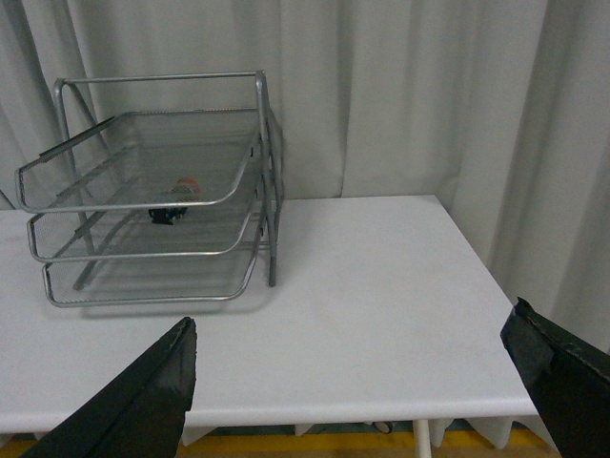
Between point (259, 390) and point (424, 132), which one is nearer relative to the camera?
point (259, 390)

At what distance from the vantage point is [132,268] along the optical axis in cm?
58.4

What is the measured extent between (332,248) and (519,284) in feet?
1.49

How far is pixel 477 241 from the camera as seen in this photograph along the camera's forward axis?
2.373 ft

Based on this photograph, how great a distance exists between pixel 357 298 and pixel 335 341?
83mm

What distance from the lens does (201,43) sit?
0.59 m

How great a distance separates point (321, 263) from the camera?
57.9 centimetres

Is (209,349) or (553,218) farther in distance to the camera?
(553,218)

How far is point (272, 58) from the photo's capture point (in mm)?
611

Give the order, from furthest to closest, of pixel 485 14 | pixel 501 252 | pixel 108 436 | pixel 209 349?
pixel 501 252 → pixel 485 14 → pixel 209 349 → pixel 108 436

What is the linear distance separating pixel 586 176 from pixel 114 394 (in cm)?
75.8

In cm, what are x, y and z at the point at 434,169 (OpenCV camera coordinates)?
(24.9, -12.4, 73.2)

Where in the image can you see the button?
(166,217)

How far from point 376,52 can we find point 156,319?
526 millimetres

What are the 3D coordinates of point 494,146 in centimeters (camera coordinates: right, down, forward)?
(31.8, -14.7, 63.5)

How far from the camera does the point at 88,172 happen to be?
0.59 meters

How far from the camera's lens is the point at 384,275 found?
1.812ft

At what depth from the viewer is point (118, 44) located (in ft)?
1.94
